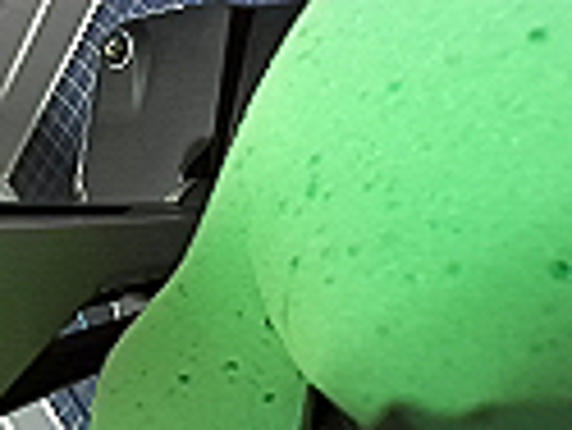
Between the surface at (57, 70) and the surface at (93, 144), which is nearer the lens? The surface at (93, 144) is in front.
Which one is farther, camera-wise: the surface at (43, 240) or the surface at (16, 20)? The more distant is the surface at (16, 20).
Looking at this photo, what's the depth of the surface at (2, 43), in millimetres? The camera is 914mm from the surface at (2, 43).
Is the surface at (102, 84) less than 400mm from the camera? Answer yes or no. No.
